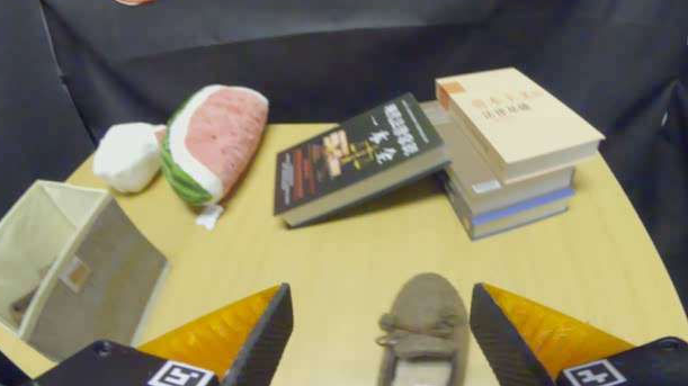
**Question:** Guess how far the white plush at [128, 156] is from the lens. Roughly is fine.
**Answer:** Roughly 24 in from the viewpoint.

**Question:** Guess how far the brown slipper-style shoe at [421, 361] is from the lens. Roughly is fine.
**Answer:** Roughly 13 in from the viewpoint.

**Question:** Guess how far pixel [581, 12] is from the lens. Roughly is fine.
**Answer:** Roughly 23 in from the viewpoint.

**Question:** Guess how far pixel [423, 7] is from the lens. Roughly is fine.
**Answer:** Roughly 26 in from the viewpoint.

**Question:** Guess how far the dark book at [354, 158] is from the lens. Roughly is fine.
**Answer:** Roughly 20 in from the viewpoint.

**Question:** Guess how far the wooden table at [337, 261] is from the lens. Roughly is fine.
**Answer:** Roughly 18 in from the viewpoint.

